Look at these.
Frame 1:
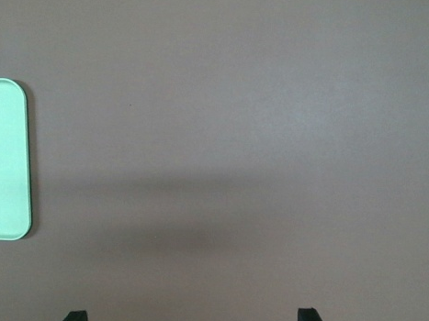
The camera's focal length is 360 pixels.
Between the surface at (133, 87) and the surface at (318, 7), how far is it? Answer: 11.9 in
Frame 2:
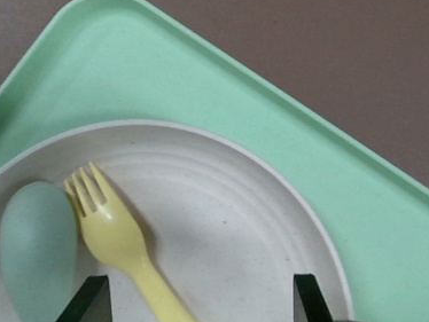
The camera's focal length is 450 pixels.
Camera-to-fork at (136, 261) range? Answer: 8.5 in
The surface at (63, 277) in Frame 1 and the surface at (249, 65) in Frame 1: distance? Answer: 18.3 in
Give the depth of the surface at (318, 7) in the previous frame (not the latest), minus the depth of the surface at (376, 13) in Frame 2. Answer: 11.6 in
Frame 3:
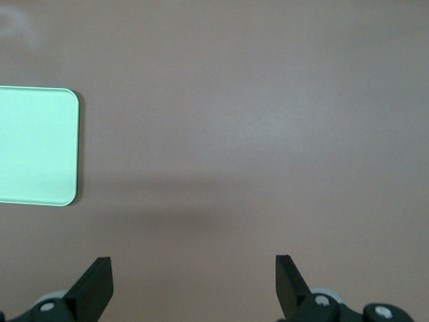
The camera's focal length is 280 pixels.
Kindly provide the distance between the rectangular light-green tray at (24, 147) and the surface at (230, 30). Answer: 21.1 in
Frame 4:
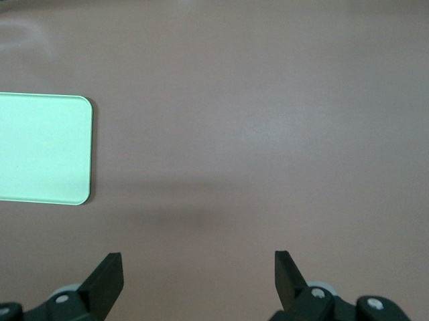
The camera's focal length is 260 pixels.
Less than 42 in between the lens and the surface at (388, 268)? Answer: Yes
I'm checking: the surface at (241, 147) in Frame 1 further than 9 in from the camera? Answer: Yes
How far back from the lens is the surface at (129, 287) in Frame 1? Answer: 22.9 in
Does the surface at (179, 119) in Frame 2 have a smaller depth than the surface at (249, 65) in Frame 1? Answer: Yes
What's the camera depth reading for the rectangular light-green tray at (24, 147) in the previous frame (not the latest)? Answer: 24.8 in
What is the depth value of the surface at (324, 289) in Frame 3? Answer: 24.2 in
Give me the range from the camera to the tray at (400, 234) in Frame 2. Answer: 9.1 in
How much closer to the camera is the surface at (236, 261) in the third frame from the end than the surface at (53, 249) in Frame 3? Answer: 16.3 in
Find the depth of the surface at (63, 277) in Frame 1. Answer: 23.3 in
